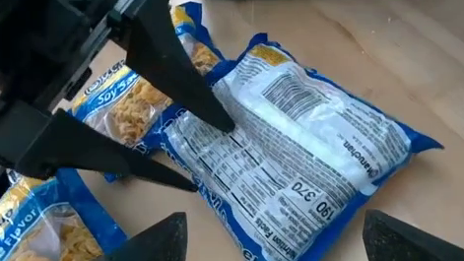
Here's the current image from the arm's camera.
Q1. In the wrist-mounted camera's picture, how far above or below the tool's aim does the blue packet at (120, 104) appear? Answer in a sentence.
A1. The tool-frame vertical offset from the gripper line to the blue packet at (120, 104) comes out to 2.0 cm up.

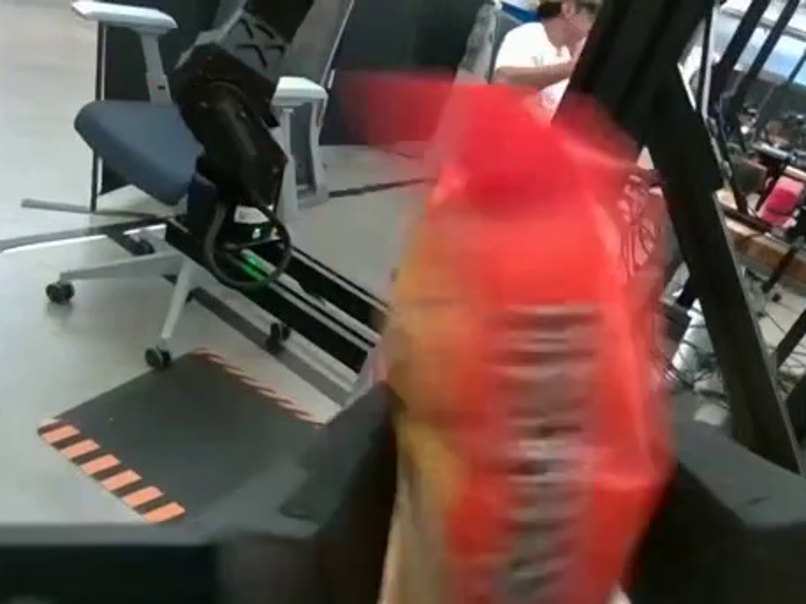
Q2. In the wrist-mounted camera's picture, how far above or below the tool's aim does the red Maruchan noodle packet appear? Answer in a sentence.
A2. The tool-frame vertical offset from the gripper line to the red Maruchan noodle packet comes out to 2.6 cm up.

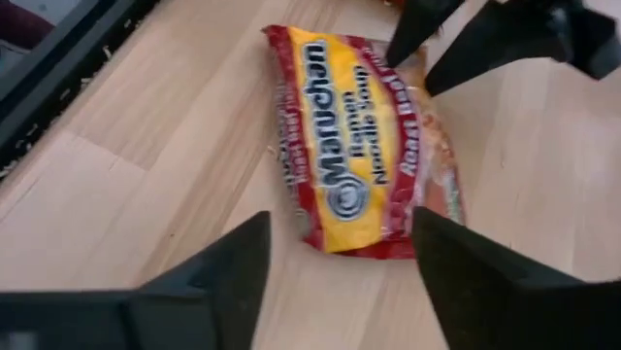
Q3. In the wrist-mounted camera's picture, how far above or below the tool's aim does the packet at (367, 157) appear? Answer in a sentence.
A3. The tool-frame vertical offset from the gripper line to the packet at (367, 157) comes out to 0.6 cm up.

